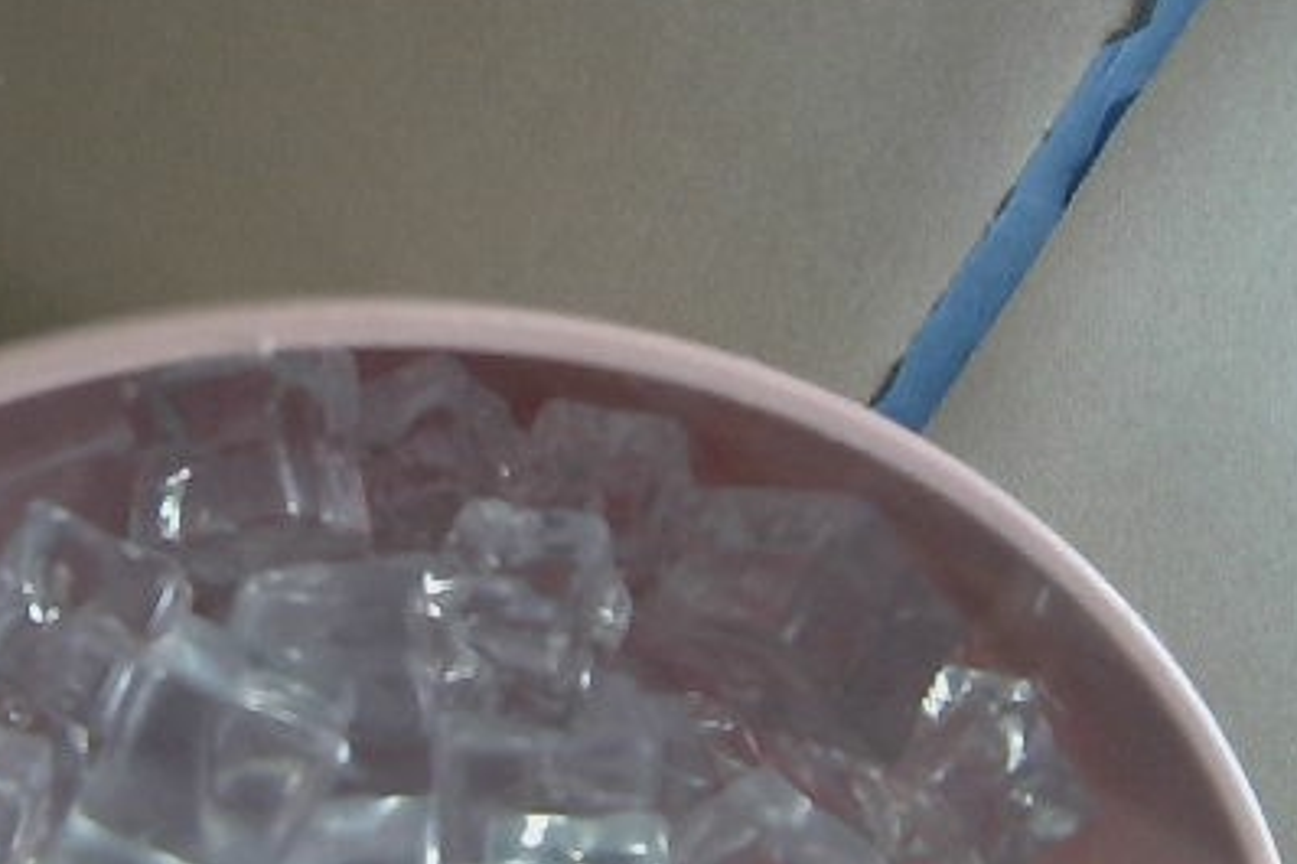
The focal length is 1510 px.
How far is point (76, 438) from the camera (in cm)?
17.7
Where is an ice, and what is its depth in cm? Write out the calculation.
Location: (219, 748)
Endpoints: (106, 730), (296, 831)
Apparent size = √((296 - 106)² + (831 - 730)²) = 215 px
Actual size ≈ 2.3 cm
Distance from the camera = focal length × actual size / apparent size = 1510 × 2.3 / 215 = 16.2 cm
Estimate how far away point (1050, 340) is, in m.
0.24
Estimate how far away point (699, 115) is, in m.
0.23
